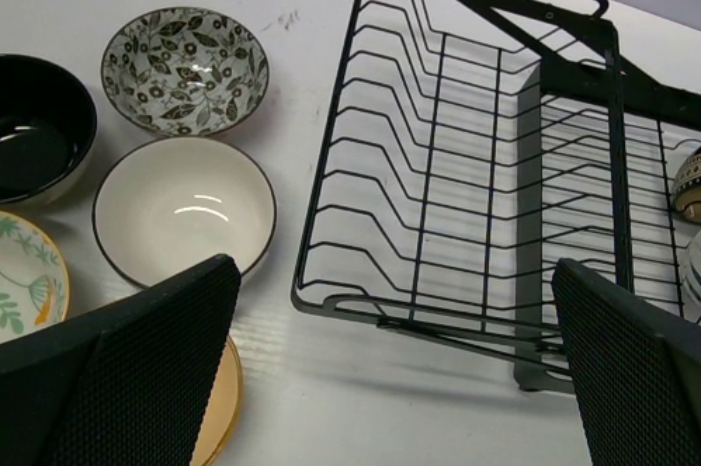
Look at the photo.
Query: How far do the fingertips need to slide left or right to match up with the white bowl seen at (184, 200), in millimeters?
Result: Close to 167 mm to the left.
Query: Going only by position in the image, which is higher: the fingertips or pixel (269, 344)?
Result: In the image, the fingertips appear higher than pixel (269, 344).
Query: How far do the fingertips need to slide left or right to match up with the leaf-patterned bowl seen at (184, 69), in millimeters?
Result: Close to 190 mm to the left.
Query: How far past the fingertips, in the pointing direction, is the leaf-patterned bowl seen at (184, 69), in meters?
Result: 0.291 m from the fingertips.
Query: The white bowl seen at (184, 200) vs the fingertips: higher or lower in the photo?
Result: The white bowl seen at (184, 200) is higher in the photo.
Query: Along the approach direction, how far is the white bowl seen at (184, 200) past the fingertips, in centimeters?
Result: Approximately 17.5 cm.
